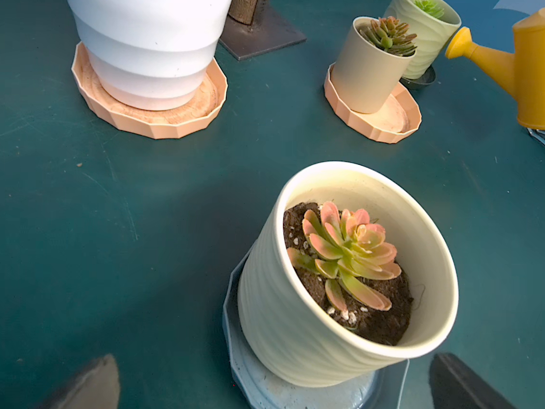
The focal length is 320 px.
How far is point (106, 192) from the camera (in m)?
0.235
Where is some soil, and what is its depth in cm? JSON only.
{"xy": [382, 327], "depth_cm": 17.1}
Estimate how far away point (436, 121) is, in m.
0.448
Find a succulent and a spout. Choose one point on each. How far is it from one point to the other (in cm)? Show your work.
Succulent: at (346, 239), depth ~ 17.4 cm
Spout: at (497, 61), depth ~ 42.3 cm
Difference in the image plane ~ 30.2 cm
Depth difference = 42.3 - 17.4 = 24.9 cm
Total distance = sqrt(difference in the image plane**2 + depth difference**2) = sqrt(30.2**2 + 24.9**2) = 39.1 cm
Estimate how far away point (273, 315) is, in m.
0.160
